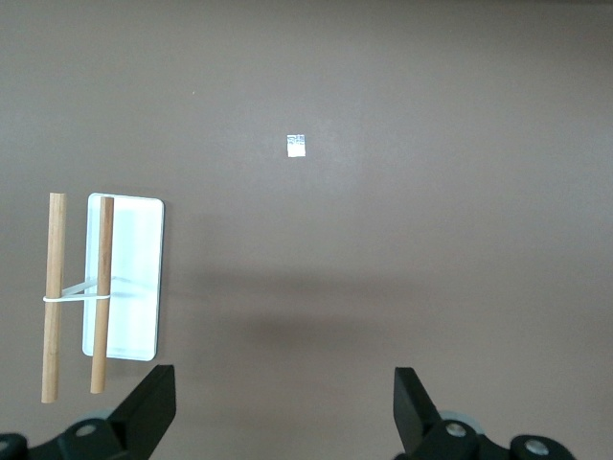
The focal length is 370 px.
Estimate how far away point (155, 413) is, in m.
0.131
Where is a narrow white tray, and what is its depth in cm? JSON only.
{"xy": [139, 216], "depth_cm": 53.3}
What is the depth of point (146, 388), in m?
0.129
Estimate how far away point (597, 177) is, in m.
0.538
